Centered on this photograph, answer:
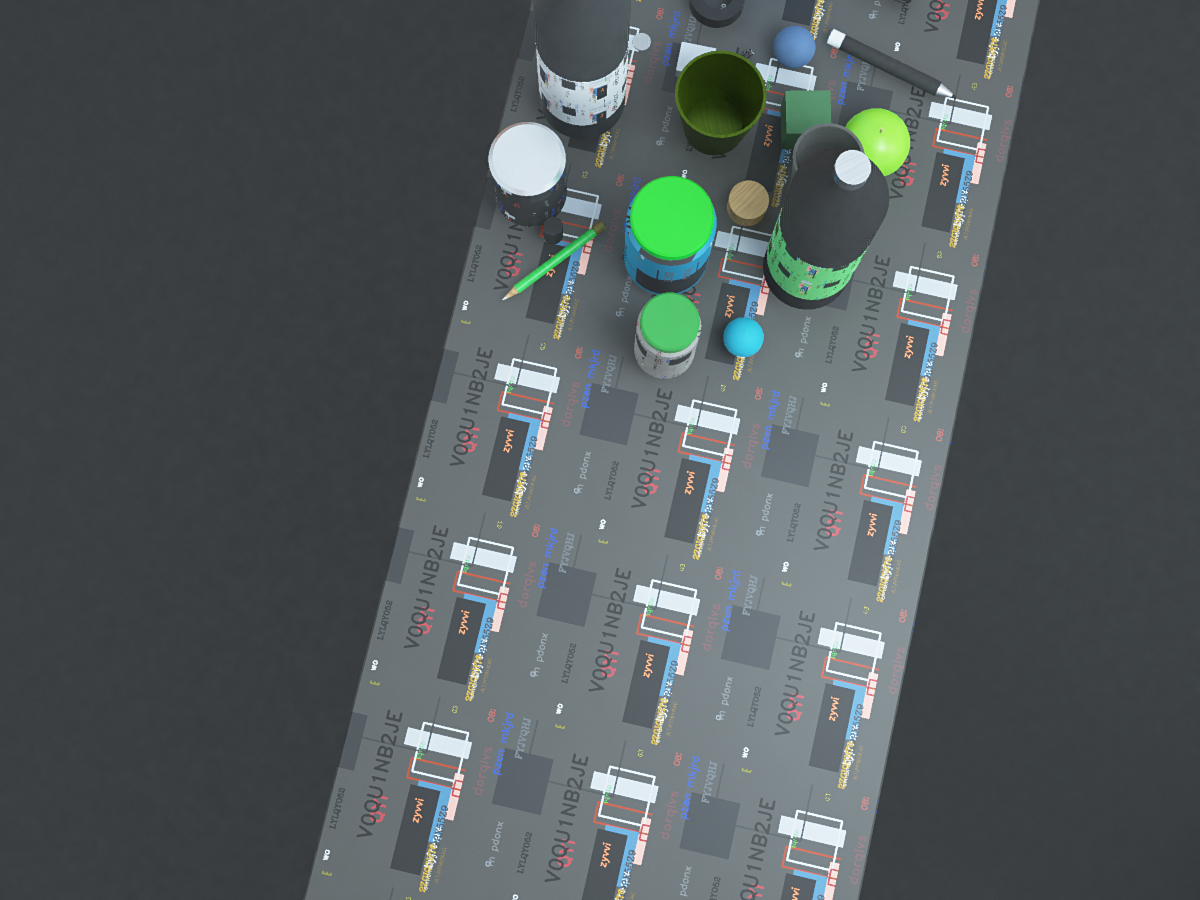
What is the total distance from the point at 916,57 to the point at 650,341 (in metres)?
0.451

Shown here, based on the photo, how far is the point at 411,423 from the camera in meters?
2.594

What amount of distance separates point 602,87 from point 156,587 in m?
1.245

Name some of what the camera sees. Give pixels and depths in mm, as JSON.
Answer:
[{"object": "jar", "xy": [669, 235], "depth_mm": 1615}, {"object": "coin", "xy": [641, 41], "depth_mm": 1789}]

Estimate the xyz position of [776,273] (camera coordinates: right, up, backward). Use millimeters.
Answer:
(172, 172, -1688)

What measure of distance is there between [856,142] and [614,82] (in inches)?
9.46

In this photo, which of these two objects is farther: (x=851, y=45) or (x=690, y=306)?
(x=851, y=45)

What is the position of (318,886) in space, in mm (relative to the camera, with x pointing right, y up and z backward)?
(-268, -416, -1648)

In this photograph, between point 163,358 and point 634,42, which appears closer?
point 634,42

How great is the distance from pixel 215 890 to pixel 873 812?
1186mm

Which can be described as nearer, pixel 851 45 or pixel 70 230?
pixel 851 45

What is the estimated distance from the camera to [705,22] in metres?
1.787

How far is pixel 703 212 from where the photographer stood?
1.619m

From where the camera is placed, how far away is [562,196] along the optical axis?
1.721 m

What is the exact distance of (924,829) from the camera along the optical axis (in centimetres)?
250.2

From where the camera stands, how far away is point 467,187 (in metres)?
2.655

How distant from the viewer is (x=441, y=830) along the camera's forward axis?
165.8 centimetres

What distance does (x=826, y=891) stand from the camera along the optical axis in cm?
165.1
